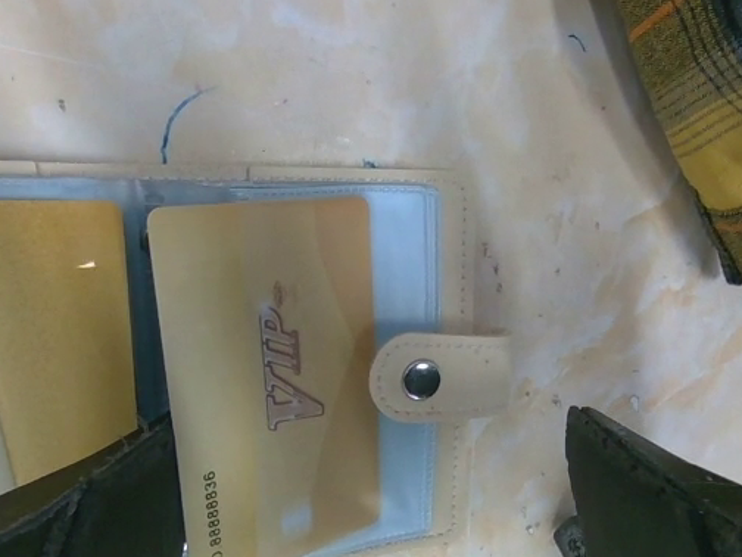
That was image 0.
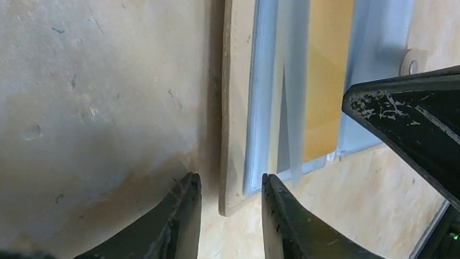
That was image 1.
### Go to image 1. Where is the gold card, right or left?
right

